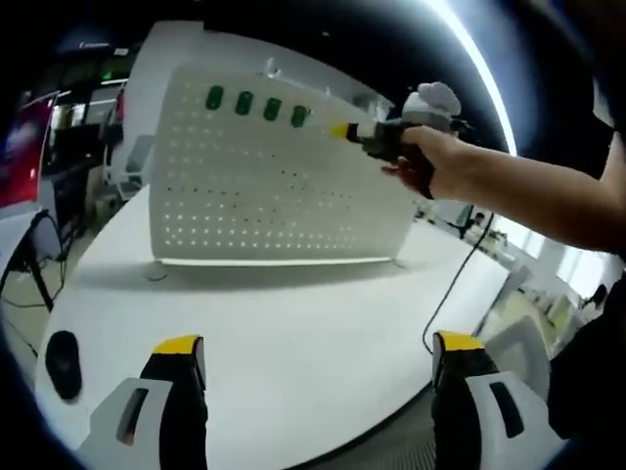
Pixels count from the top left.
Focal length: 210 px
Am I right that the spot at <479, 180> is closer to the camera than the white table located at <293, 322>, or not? yes
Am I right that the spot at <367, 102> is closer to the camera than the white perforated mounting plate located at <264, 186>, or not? no
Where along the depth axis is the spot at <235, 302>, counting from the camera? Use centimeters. 32.0 centimeters from the camera.
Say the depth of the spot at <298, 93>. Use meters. I'd estimate 0.312 meters.
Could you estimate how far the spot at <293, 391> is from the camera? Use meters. Somewhere near 0.204 meters.
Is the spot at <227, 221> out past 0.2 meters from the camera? yes
